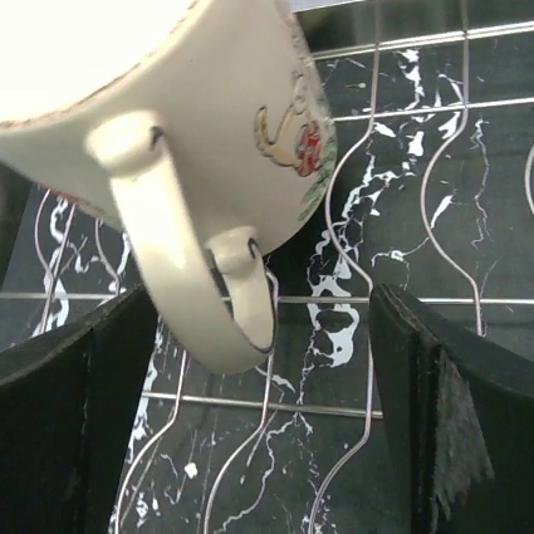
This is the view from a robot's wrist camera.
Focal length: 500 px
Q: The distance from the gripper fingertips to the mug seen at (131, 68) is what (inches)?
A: 2.9 inches
